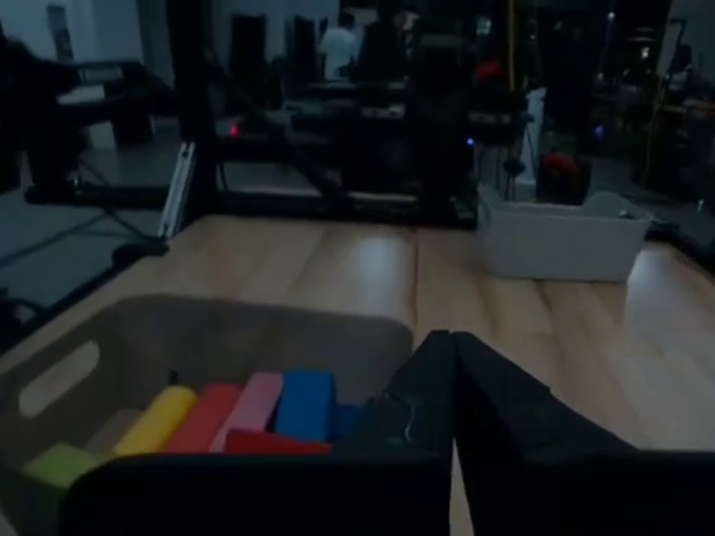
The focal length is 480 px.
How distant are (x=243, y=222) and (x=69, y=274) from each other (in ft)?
0.827

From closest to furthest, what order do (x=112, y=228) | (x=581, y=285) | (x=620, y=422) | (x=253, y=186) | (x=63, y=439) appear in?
(x=63, y=439)
(x=620, y=422)
(x=581, y=285)
(x=112, y=228)
(x=253, y=186)

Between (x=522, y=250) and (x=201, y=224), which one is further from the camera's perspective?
(x=201, y=224)

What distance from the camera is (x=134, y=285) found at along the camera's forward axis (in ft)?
1.779

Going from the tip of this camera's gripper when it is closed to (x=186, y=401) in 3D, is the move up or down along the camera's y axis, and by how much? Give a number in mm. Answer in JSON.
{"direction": "down", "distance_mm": 60}

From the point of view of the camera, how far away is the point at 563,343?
432mm

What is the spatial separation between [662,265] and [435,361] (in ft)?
2.153

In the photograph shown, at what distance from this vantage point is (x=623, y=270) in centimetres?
54.9

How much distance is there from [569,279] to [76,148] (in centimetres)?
76.6

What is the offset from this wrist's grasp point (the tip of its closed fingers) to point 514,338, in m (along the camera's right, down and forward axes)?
(0.124, 0.047, 0.330)

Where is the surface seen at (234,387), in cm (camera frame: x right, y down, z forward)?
(-7.7, 7.7, 31.8)

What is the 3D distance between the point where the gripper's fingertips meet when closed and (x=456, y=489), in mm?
210

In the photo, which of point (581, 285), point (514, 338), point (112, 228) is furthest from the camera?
point (112, 228)

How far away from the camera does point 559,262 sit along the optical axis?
55.1 cm

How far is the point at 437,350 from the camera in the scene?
0.094 meters

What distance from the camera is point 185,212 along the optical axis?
732 millimetres

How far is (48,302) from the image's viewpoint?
0.499 metres

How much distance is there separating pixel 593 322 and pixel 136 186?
72.7cm

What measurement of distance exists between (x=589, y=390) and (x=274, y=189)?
0.634 m

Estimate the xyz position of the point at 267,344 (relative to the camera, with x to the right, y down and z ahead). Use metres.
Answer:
(-0.056, 0.049, 0.314)

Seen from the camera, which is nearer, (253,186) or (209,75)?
(209,75)

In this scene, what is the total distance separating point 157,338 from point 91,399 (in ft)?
0.201

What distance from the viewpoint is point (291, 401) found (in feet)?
0.959

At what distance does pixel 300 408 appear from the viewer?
28.7 cm

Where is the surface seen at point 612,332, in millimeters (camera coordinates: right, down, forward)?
(249, 63, 449)

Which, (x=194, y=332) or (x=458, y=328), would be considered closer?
(x=194, y=332)

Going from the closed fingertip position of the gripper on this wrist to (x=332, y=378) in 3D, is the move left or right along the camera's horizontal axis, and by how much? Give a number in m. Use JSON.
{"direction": "left", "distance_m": 0.036}
